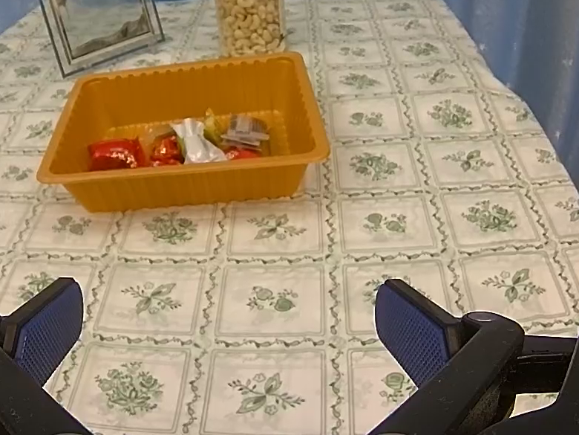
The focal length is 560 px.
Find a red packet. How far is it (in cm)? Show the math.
Location: (111, 154)
Edge pixels: (88, 156), (139, 153)
Size in the image = sqrt((139 - 88)**2 + (156 - 153)**2) = 51 px
Real size ~ 5.4 cm
Depth = focal length * real size / size in the image = 560 * 5.4 / 51 = 59.3 cm
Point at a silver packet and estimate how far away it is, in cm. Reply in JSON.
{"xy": [194, 142], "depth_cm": 58.3}
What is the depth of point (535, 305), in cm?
38.2
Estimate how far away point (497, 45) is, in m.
1.093
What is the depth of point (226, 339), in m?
0.406
